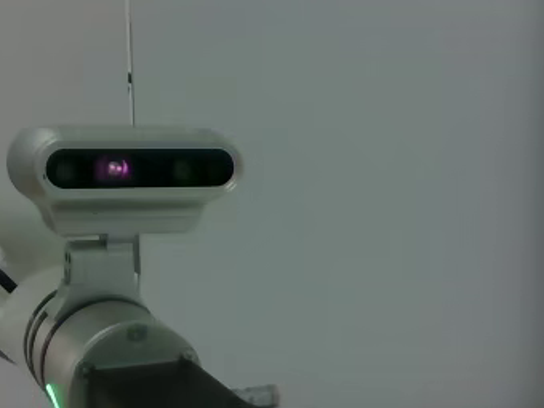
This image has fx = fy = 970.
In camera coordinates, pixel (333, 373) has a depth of 834 mm.
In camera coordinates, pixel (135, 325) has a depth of 370 mm.
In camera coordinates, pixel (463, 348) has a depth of 855 mm.
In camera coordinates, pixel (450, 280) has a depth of 844 mm.
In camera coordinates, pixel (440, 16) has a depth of 812 mm.
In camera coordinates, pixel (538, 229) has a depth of 852 mm.
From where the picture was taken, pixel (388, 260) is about 831 mm away.
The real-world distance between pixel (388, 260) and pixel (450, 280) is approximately 60 mm.
